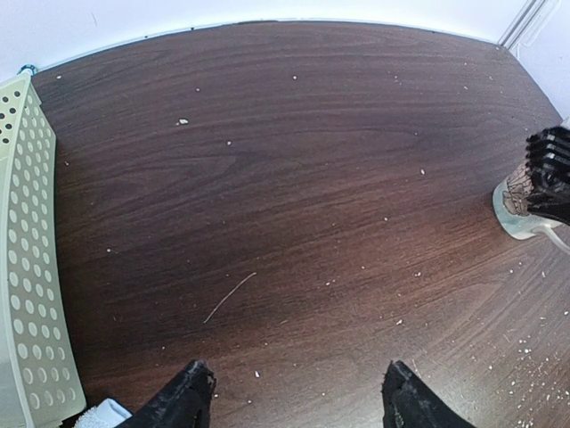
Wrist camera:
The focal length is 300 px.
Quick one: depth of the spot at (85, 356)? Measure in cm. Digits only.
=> 17.8
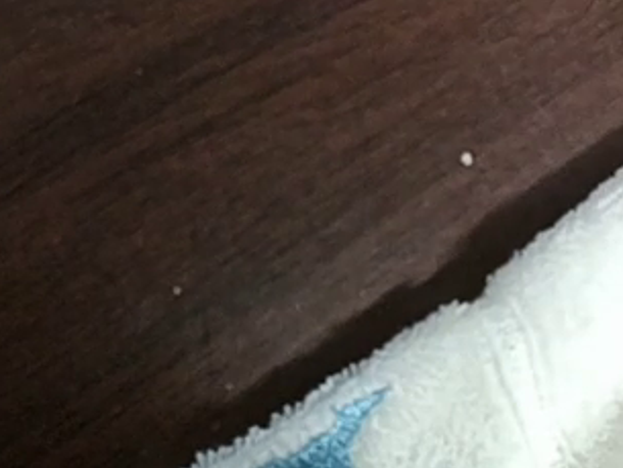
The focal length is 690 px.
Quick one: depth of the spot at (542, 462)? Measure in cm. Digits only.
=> 11.2
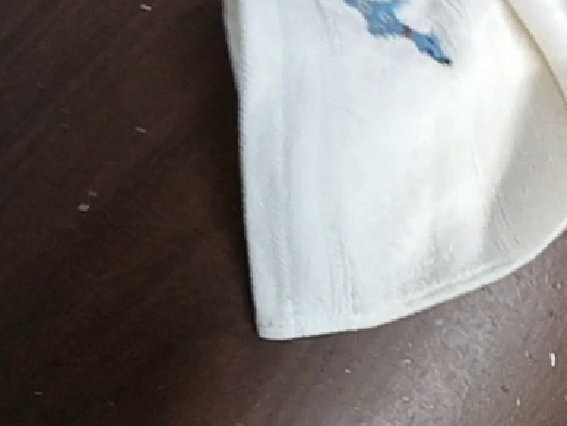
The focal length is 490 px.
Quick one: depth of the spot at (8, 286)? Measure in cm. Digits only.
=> 15.1
